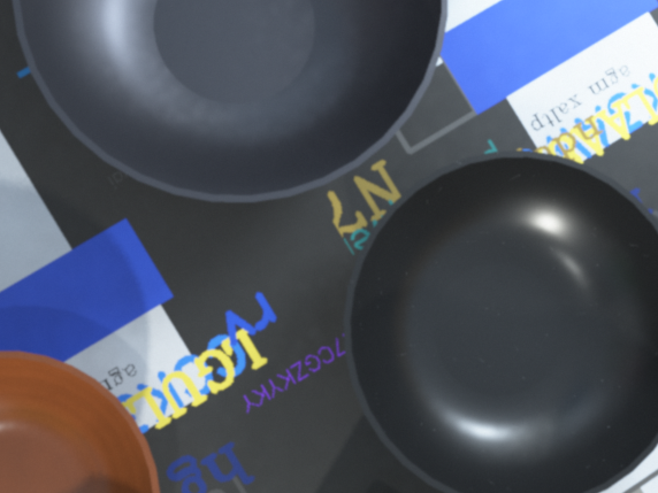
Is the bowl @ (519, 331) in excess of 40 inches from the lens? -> No.
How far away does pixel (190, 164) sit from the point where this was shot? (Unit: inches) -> Around 18.8 inches.
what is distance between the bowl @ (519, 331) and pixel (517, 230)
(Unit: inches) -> Around 1.9 inches.
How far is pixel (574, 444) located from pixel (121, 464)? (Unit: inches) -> Around 8.2 inches.
